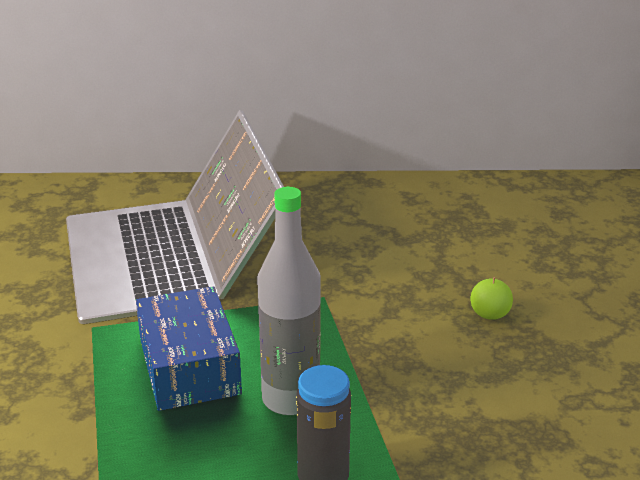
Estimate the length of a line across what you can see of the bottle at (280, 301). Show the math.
True size ≈ 7.3 cm
Endpoints: (258, 301), (319, 301)
Apparent size = 319 - 258 = 61 px
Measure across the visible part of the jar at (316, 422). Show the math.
True size ≈ 5.9 cm
Endpoints: (297, 422), (350, 422)
Apparent size = 350 - 297 = 53 px
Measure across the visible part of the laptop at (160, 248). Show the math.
True size ≈ 35.1 cm
Endpoints: (76, 301), (277, 176)
Apparent size = √((277 - 76)² + (301 - 176)²) = 237 px
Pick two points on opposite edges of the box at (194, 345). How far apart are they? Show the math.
True size ≈ 11.7 cm
Endpoints: (144, 355), (233, 338)
Apparent size = √((233 - 144)² + (355 - 338)²) = 91 px
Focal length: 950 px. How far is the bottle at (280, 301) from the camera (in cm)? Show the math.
Distance = focal length × true size / apparent size = 950 × 7.3 / 61 = 113.7 cm
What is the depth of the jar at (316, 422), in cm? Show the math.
Distance = focal length × true size / apparent size = 950 × 5.9 / 53 = 105.8 cm
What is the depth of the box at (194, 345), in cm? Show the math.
Distance = focal length × true size / apparent size = 950 × 11.7 / 91 = 122.1 cm
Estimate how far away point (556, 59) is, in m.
1.69
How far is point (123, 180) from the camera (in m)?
1.76
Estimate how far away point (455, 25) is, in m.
1.65
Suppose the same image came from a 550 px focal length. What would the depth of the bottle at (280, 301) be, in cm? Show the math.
Distance = focal length × true size / apparent size = 550 × 7.3 / 61 = 65.8 cm
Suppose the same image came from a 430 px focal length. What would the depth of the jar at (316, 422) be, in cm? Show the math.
Distance = focal length × true size / apparent size = 430 × 5.9 / 53 = 47.9 cm
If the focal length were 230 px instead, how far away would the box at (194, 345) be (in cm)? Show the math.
Distance = focal length × true size / apparent size = 230 × 11.7 / 91 = 29.6 cm
